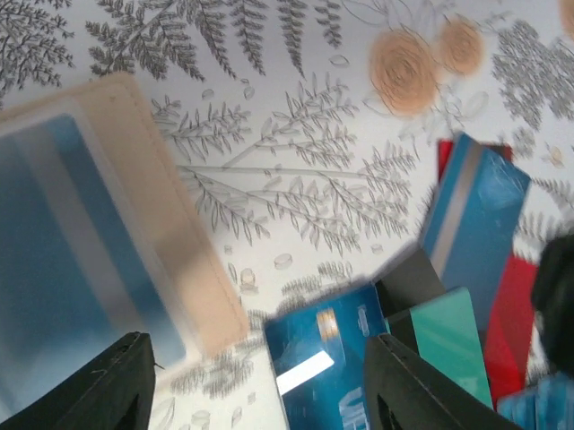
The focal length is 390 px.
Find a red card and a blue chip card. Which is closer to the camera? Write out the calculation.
Red card: pixel (513, 326), depth ≈ 20.5 cm
Blue chip card: pixel (326, 354), depth ≈ 16.2 cm
Compare the depths: 16.2 < 20.5
Answer: blue chip card
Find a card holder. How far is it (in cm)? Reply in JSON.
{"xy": [168, 224], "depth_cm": 14.1}
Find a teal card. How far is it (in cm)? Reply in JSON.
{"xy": [450, 346], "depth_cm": 18.6}
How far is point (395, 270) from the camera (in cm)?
17.6
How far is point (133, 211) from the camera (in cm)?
13.7
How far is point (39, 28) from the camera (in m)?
0.126
